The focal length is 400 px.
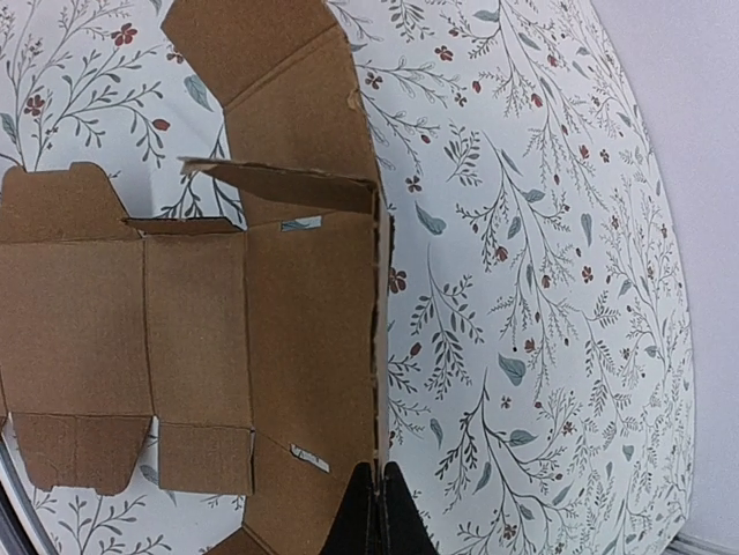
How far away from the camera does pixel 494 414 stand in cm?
27.8

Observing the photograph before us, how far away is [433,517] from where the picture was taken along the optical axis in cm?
25.2

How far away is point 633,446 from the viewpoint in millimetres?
351

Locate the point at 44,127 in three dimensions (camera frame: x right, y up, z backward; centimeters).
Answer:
(-20.6, 9.3, -17.6)

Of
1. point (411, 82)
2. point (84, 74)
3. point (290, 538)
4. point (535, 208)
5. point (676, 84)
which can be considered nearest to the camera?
point (290, 538)

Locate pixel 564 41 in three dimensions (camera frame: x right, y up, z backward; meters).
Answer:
(0.225, 0.272, -0.365)

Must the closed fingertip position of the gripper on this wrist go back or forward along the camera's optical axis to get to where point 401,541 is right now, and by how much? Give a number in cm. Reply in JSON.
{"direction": "back", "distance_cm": 3.4}

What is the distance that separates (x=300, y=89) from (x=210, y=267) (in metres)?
0.109

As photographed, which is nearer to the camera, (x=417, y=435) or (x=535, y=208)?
(x=417, y=435)

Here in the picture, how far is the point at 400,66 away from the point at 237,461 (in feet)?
0.957

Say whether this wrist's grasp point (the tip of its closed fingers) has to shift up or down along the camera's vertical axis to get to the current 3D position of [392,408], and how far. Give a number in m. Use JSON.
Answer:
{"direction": "down", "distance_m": 0.034}

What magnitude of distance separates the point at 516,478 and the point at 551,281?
168 millimetres

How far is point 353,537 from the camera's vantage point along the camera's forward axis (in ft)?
0.200

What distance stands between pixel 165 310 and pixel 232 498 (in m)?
0.121

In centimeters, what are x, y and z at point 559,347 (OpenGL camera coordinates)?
(16.2, -6.2, -30.9)

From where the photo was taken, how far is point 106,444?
169 mm

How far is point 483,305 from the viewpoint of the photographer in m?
0.281

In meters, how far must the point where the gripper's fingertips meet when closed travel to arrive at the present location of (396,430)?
0.163

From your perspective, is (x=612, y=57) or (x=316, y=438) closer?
(x=316, y=438)

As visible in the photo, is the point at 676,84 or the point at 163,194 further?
the point at 676,84

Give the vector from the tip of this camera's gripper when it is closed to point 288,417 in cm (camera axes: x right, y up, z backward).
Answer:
(-4.0, -1.4, -8.0)

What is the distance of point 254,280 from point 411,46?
0.225 meters

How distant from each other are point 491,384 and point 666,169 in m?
0.401

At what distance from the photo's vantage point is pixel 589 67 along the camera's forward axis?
378mm

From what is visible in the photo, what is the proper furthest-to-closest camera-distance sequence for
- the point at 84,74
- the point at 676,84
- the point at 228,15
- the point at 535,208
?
the point at 676,84 → the point at 535,208 → the point at 84,74 → the point at 228,15

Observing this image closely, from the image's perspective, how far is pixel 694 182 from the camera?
380mm

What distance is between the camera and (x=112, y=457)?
16.6 centimetres
